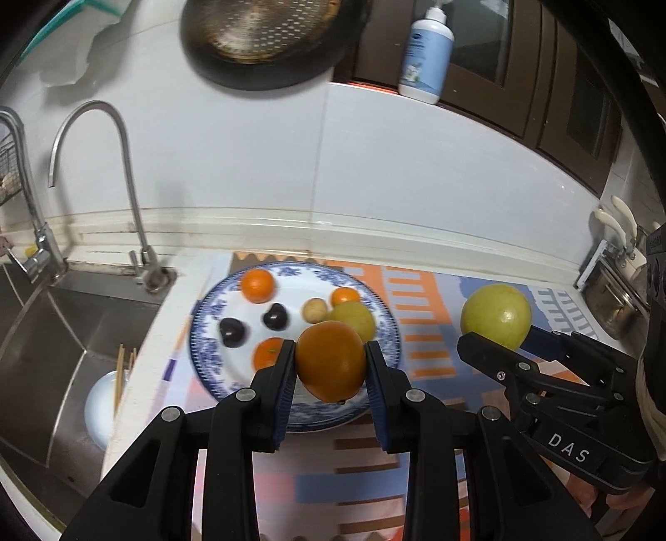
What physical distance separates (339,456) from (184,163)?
38.8 centimetres

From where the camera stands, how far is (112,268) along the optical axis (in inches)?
11.96

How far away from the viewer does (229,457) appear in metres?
0.048

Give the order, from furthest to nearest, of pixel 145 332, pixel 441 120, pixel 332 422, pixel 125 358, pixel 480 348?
pixel 441 120
pixel 145 332
pixel 125 358
pixel 332 422
pixel 480 348

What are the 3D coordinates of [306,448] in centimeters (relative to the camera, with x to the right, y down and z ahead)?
(-1.8, 13.3, 17.4)

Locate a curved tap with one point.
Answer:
(125,166)

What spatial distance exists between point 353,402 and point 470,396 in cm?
13.2

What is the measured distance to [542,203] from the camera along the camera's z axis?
0.338 m

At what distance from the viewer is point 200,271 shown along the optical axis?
0.317 meters

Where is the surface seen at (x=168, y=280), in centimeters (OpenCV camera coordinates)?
(-22.2, -0.3, 30.3)

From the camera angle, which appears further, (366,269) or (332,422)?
(366,269)

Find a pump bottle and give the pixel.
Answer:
[424,53]

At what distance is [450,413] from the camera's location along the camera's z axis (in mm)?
68

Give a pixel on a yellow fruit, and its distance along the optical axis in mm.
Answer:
(360, 318), 235 mm

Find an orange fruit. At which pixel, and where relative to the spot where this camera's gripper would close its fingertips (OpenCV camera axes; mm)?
(331, 359), offset (1, -4, -33)

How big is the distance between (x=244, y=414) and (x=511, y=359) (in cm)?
12.8

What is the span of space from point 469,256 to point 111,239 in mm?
634

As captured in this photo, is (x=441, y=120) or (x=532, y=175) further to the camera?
(x=532, y=175)

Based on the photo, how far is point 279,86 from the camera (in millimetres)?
230

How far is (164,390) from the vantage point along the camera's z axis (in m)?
0.186

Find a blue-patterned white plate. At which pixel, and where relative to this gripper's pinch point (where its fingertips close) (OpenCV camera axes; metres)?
[208, 328], offset (-0.124, 0.012, 0.106)

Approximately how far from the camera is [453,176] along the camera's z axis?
31.8 cm

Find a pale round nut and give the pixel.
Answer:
(313, 309)
